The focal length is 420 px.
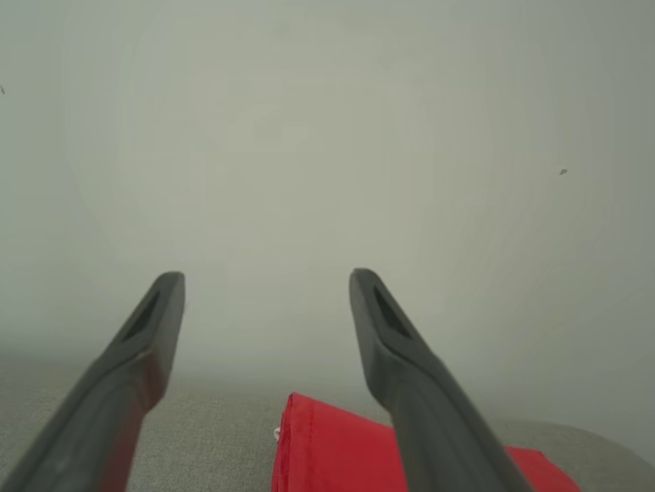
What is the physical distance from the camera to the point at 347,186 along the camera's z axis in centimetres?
39.0

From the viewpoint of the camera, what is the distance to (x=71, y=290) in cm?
41.6

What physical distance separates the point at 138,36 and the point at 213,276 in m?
0.23

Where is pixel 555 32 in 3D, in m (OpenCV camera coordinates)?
(0.184, -0.173, 0.363)

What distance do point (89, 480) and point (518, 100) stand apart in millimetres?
412

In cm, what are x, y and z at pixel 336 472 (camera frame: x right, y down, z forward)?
(0.5, 13.0, 23.3)

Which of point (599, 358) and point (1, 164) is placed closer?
point (1, 164)

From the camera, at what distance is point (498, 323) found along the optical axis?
16.78 inches

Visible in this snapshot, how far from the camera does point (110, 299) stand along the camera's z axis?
42.0 cm

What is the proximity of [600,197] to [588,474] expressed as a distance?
0.24m

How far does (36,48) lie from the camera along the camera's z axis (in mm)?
351

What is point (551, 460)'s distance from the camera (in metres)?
0.32

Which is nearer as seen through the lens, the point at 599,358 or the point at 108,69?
the point at 108,69

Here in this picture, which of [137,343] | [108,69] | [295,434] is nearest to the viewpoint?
[137,343]

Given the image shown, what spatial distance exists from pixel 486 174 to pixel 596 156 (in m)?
0.10

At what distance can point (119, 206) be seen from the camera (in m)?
0.39

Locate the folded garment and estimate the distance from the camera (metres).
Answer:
(332,478), 0.229 metres

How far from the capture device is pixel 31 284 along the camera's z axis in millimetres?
413
